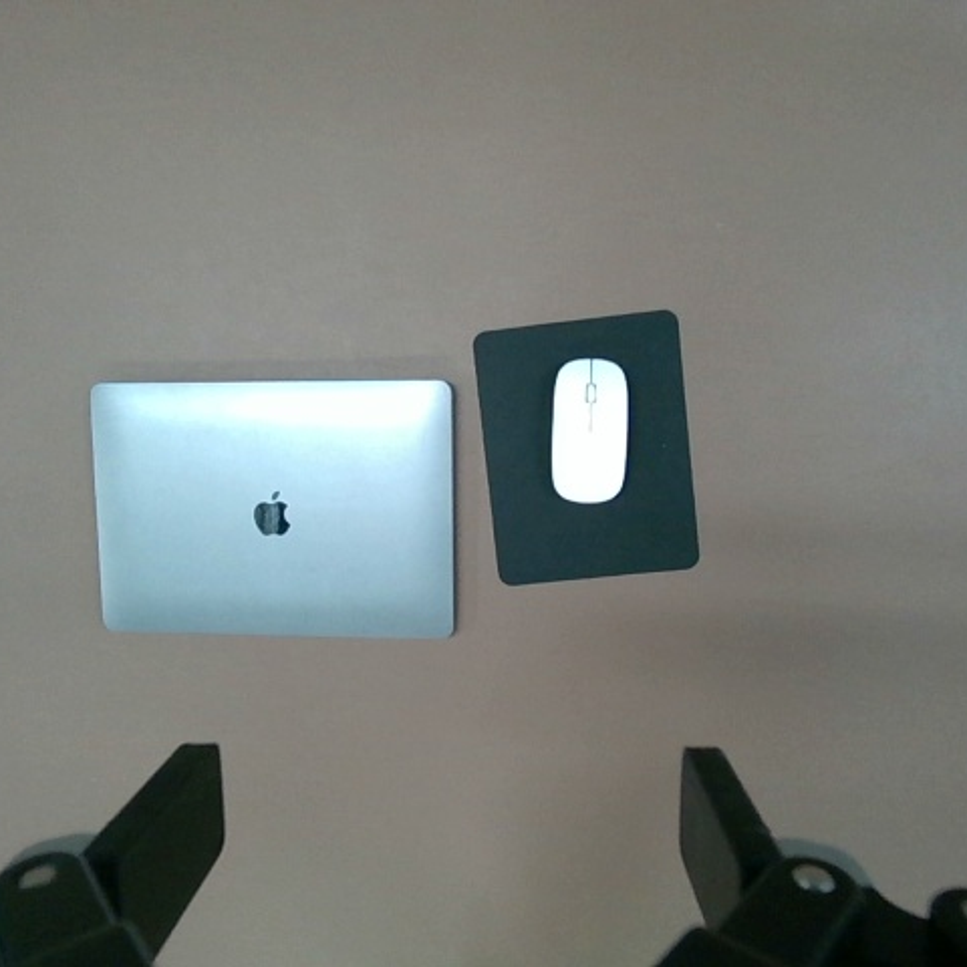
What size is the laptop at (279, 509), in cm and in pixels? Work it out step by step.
Physical size ~ 30.3 cm
Edge pixels: (97, 509), (452, 509)
Size in the image = 452 - 97 = 355 px
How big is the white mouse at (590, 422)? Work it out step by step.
Physical size ~ 11.2 cm
Edge pixels: (590, 359), (590, 502)
Size in the image = 502 - 359 = 143 px
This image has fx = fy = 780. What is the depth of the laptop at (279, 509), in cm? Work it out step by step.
Depth = focal length * physical size / size in the image = 780 * 30.3 / 355 = 66.6 cm
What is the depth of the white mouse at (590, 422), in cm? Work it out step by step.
Depth = focal length * physical size / size in the image = 780 * 11.2 / 143 = 61.1 cm
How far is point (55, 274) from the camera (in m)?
0.647
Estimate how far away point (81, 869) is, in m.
0.115
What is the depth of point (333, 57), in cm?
61.5
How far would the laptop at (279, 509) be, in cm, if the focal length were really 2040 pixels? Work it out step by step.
Depth = focal length * physical size / size in the image = 2040 * 30.3 / 355 = 174.1 cm
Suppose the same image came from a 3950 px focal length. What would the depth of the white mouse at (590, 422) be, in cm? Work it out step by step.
Depth = focal length * physical size / size in the image = 3950 * 11.2 / 143 = 309.4 cm
